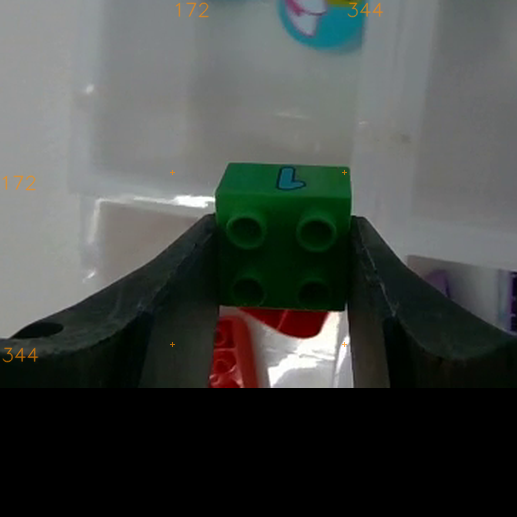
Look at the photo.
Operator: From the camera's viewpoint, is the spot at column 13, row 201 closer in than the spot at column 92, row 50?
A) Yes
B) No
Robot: B
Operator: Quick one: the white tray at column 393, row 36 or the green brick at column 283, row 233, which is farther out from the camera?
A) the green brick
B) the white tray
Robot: B
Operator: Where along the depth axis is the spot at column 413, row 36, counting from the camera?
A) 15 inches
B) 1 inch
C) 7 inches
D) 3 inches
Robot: C
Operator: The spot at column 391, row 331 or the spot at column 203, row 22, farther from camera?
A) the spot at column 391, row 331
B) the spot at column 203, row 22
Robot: B
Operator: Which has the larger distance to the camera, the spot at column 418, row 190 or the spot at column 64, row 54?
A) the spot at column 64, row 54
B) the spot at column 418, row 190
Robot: A
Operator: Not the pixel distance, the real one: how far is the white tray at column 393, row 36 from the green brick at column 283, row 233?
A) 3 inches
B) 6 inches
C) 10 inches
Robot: A
